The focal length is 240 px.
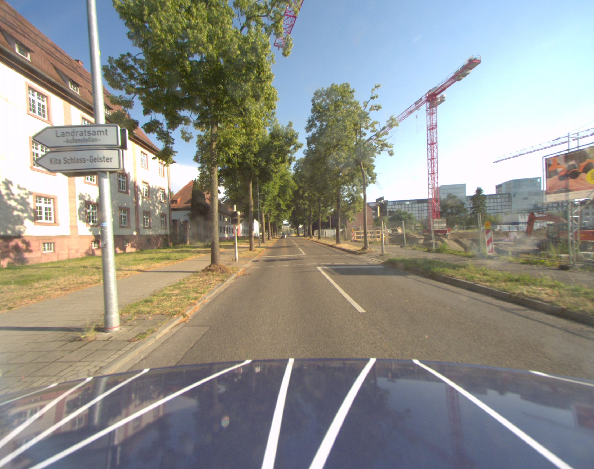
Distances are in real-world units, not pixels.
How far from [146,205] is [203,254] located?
12933 millimetres

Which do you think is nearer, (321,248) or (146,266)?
(146,266)

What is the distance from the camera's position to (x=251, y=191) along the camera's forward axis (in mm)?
20821

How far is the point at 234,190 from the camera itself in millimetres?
29534

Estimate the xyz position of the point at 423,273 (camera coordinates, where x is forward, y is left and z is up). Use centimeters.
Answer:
(876, -454, -140)

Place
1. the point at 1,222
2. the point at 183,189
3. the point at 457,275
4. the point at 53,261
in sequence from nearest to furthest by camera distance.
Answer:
the point at 457,275 < the point at 1,222 < the point at 53,261 < the point at 183,189

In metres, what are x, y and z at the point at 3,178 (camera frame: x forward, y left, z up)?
(12.67, 15.80, 3.02)

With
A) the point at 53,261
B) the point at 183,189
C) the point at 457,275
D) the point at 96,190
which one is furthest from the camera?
the point at 183,189

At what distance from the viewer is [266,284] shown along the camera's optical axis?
8.36 meters

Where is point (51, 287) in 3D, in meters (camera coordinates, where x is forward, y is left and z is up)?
(7.57, 7.92, -1.70)

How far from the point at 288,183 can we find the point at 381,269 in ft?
107

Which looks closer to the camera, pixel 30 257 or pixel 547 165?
pixel 547 165

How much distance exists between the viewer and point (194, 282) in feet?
26.9

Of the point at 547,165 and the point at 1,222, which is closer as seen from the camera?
the point at 547,165

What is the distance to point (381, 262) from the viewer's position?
41.7 feet

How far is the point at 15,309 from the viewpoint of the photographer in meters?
5.45

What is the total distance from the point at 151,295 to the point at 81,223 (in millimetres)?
16326

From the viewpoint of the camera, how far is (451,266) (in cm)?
926

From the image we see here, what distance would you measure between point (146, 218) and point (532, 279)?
3016 cm

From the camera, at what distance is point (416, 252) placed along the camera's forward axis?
14996mm

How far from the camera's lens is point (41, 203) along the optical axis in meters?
16.9

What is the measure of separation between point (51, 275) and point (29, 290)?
2409mm

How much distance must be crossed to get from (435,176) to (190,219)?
7124cm
